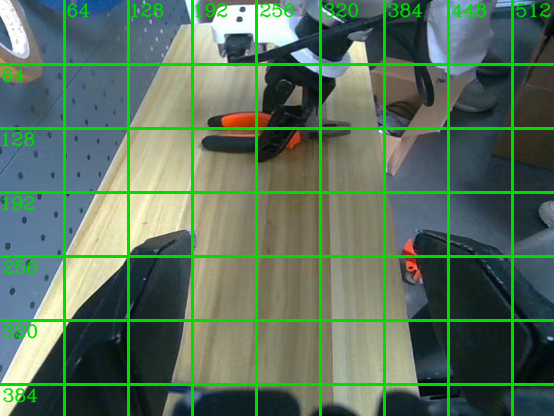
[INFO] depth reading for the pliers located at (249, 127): 38.3 centimeters
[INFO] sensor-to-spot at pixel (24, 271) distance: 26.4 centimeters
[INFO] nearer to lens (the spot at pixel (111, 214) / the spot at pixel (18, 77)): The spot at pixel (18, 77)
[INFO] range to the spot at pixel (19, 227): 26.0 centimeters
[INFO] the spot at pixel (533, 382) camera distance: 6.2 centimeters
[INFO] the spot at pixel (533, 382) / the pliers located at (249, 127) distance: 34.9 centimeters
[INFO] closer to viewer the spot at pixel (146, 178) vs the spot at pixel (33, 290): The spot at pixel (33, 290)
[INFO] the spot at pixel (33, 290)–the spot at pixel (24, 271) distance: 1.8 centimeters
